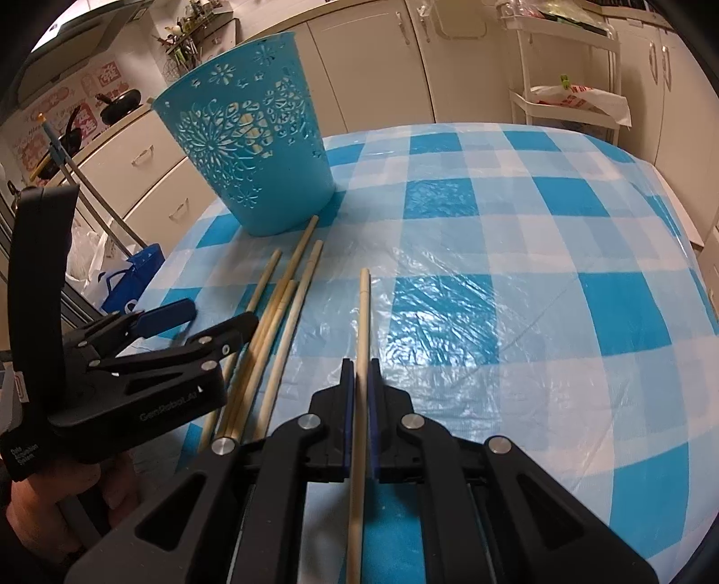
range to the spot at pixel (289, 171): 19 cm
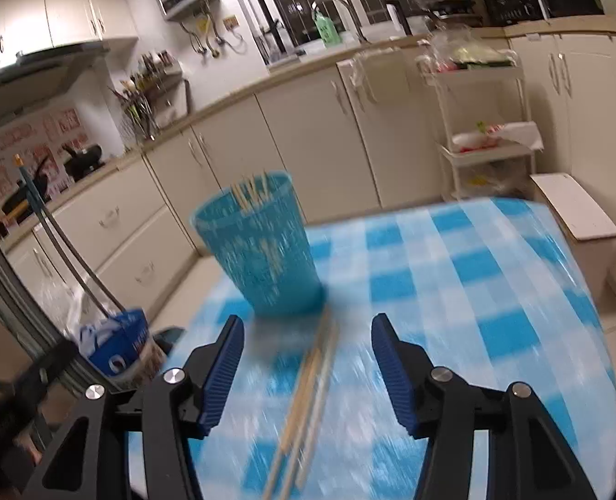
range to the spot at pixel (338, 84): 99 cm
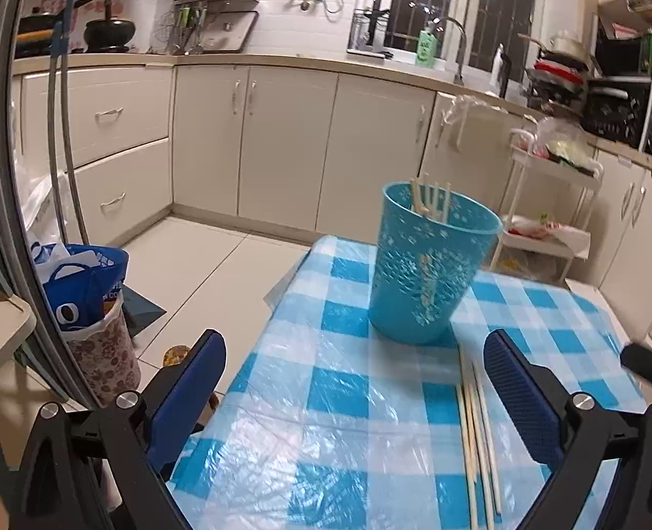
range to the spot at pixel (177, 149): 132 cm
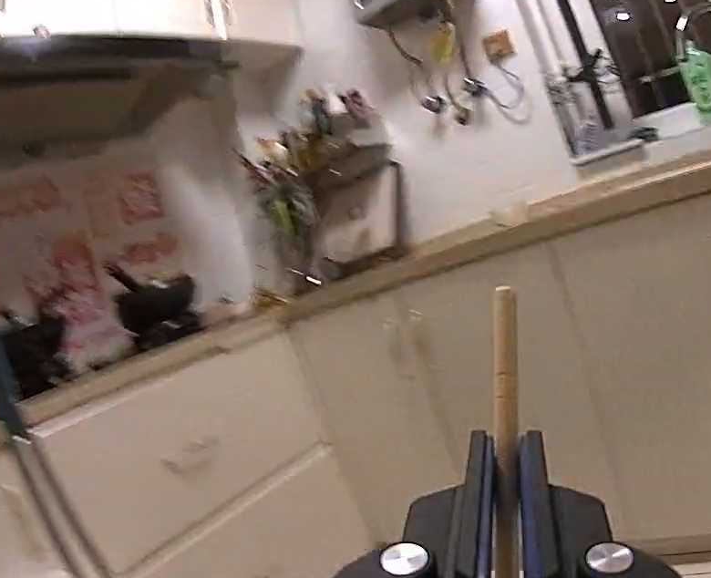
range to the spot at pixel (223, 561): 115 cm
